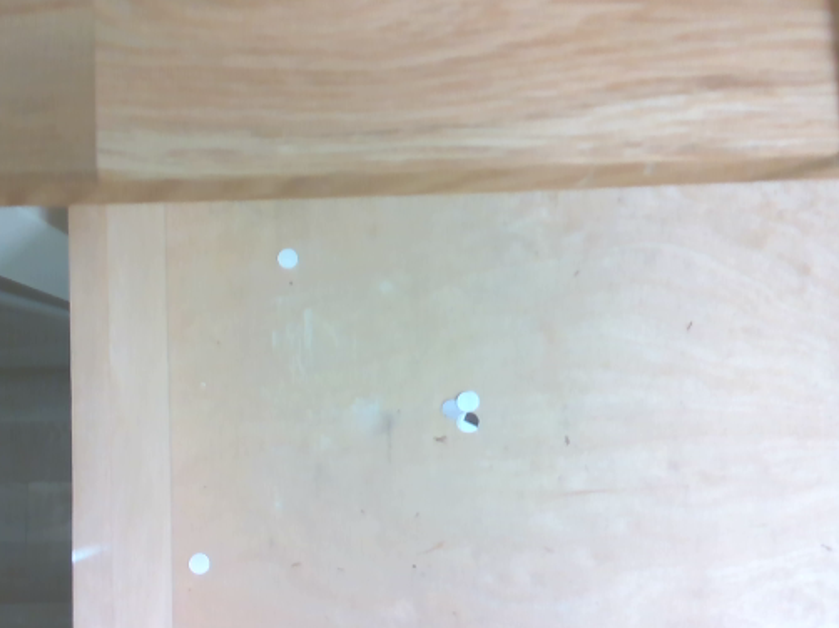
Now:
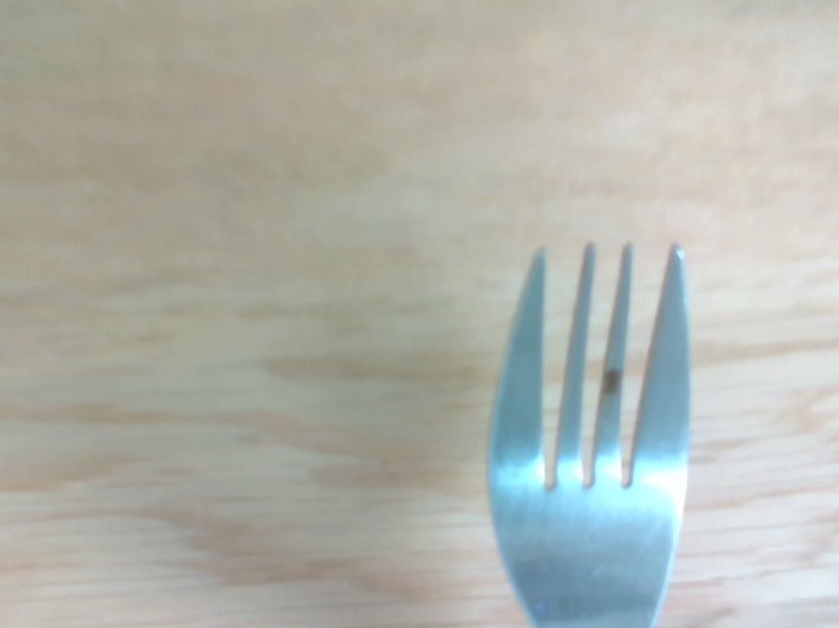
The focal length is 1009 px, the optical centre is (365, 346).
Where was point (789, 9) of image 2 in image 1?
out of view
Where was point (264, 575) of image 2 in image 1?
out of view
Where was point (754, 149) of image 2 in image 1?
out of view
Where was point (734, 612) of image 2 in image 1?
out of view
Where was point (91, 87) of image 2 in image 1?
out of view
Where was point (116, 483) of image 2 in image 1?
out of view
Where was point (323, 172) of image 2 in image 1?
out of view
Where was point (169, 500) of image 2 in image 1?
out of view
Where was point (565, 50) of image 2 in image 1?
out of view
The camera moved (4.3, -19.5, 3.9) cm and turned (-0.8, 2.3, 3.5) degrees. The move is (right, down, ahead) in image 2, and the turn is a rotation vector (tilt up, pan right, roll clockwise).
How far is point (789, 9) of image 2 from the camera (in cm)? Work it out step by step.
In image 1: out of view, so can't triangulate
Estimated depth ≈ 17.1 cm
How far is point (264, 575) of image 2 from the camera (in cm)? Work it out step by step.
In image 1: out of view, so can't triangulate
Estimated depth ≈ 17.5 cm
